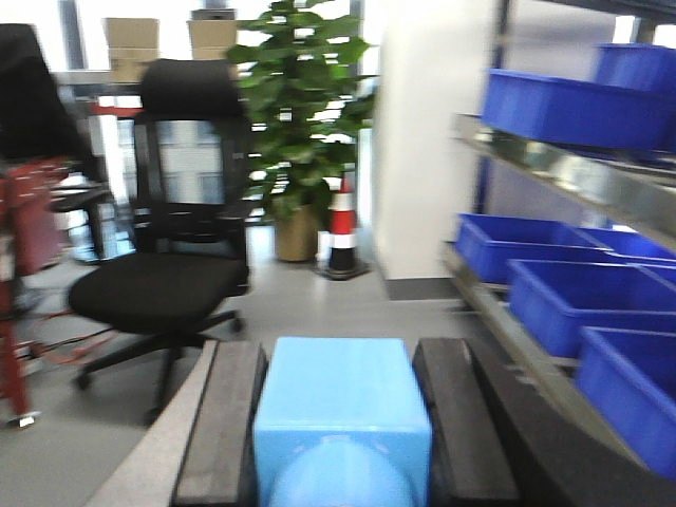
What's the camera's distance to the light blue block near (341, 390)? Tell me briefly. The light blue block near (341, 390) is at a depth of 9.4 cm.
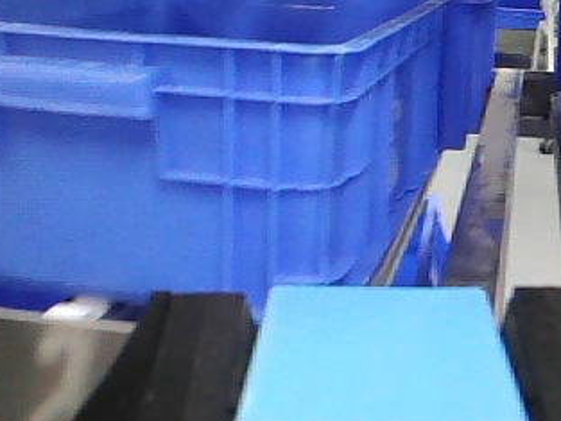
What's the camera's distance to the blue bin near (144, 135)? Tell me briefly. The blue bin near (144, 135) is at a depth of 49.4 cm.
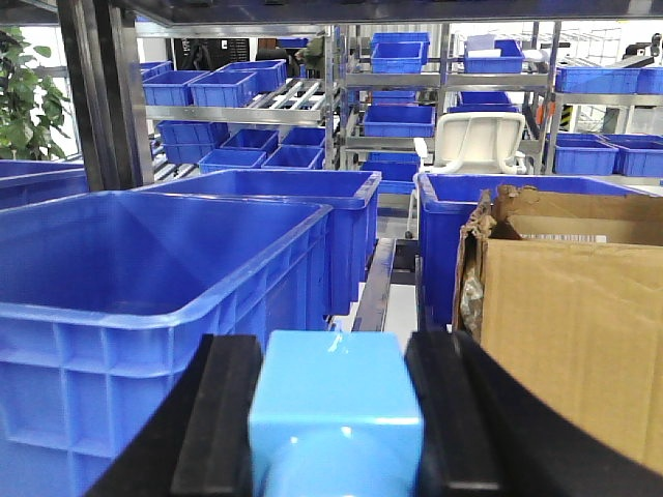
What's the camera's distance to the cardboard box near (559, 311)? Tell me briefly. The cardboard box near (559, 311) is at a depth of 33.2 cm.
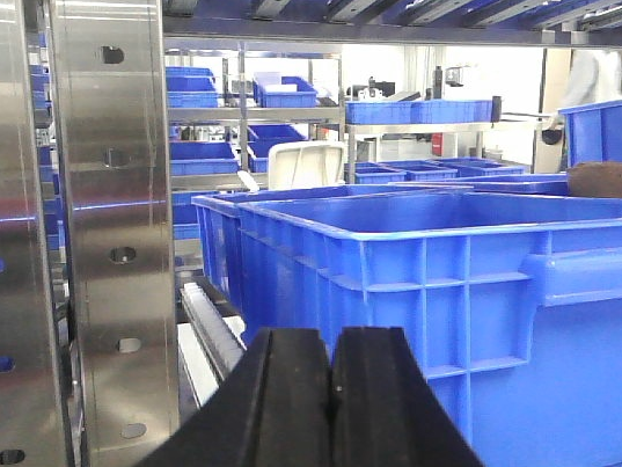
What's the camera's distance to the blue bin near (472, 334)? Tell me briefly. The blue bin near (472, 334) is at a depth of 32.8 cm.
